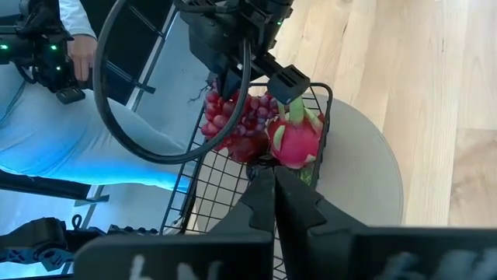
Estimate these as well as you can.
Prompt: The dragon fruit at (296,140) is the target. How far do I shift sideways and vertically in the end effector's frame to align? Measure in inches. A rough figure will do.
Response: right by 2, down by 3

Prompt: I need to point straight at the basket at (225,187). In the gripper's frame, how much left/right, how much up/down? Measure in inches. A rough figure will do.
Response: left by 2, down by 8

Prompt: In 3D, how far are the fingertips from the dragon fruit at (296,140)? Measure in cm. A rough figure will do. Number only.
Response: 26

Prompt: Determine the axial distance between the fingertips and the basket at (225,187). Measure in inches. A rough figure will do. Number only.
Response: 14

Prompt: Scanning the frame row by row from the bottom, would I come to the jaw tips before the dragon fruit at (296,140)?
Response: yes

